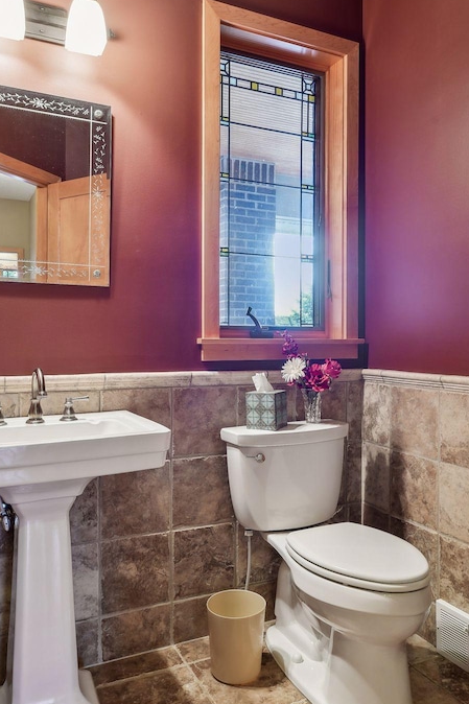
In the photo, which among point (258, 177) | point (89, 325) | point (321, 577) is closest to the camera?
point (321, 577)

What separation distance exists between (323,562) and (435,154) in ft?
4.83

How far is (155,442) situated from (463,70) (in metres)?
1.62

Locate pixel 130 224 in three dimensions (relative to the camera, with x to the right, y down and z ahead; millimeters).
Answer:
(-371, -456, 2031)

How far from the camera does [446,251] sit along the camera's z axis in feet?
6.65

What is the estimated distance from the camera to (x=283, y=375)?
2119mm

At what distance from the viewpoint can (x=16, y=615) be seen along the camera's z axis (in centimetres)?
159

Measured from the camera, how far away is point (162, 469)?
2.05 meters

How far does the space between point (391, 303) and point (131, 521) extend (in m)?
1.30

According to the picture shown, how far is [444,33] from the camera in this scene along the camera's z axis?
2015 millimetres

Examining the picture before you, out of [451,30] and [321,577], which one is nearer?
[321,577]

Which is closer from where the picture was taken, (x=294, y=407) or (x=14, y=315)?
(x=14, y=315)

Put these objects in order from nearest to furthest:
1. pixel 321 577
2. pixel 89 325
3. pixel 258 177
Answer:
1. pixel 321 577
2. pixel 89 325
3. pixel 258 177

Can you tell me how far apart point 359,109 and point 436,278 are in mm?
872

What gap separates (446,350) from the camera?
6.66ft

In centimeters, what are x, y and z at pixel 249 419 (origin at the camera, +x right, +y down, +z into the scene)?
(5, 24, 206)

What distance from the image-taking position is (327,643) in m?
1.80

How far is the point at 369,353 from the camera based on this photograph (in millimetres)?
2450

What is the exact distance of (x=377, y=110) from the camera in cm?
238

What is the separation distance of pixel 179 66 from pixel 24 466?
1.54 meters

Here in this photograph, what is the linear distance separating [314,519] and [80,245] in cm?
126

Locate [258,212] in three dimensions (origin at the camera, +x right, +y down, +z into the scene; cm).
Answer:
(10, -58, 235)
